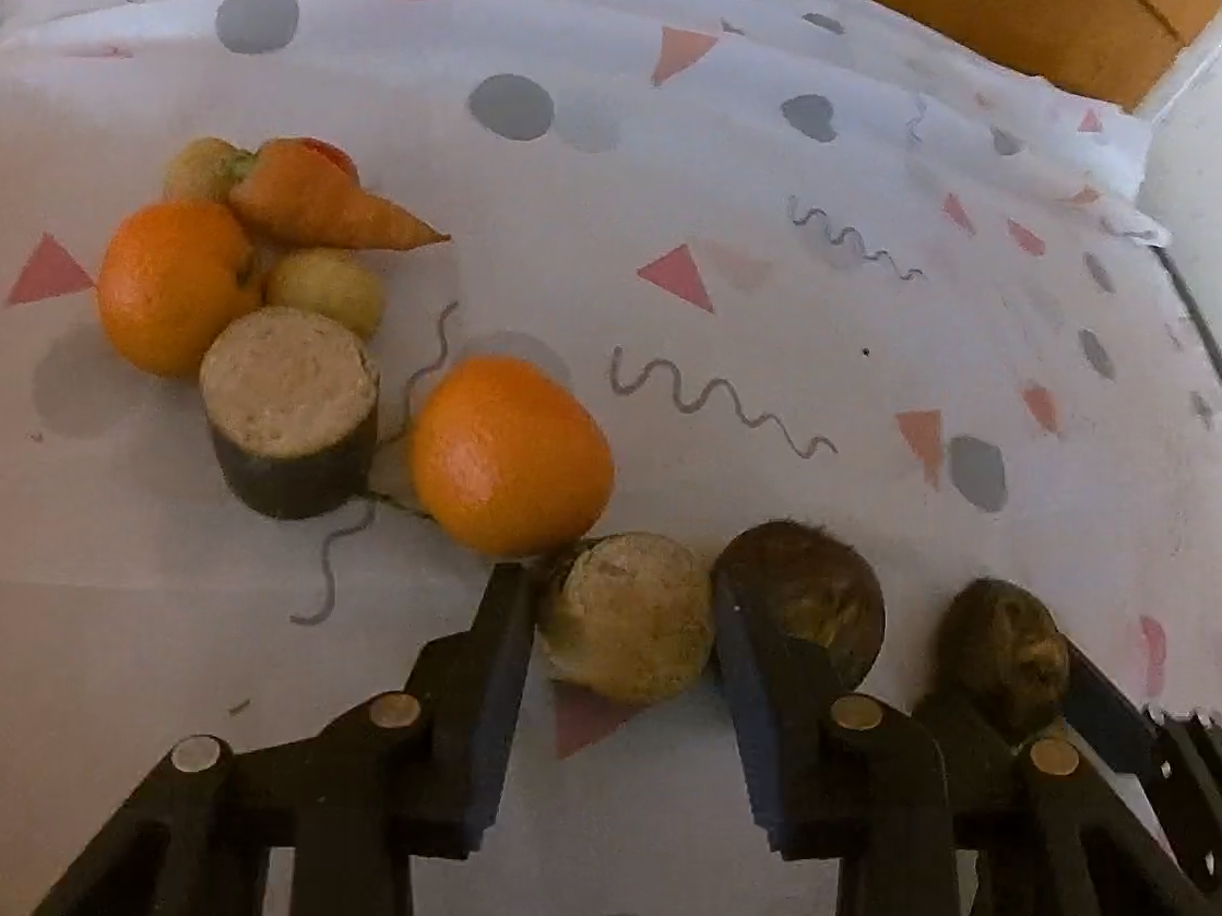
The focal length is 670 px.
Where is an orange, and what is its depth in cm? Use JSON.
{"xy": [510, 454], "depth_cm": 11.4}
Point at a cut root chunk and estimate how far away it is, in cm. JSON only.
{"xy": [292, 416], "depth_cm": 10.9}
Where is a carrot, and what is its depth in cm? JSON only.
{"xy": [322, 203], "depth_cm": 13.0}
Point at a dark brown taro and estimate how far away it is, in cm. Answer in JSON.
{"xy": [808, 602], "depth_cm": 13.0}
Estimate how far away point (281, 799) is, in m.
0.063
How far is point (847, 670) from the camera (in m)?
0.128
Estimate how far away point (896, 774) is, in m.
0.063
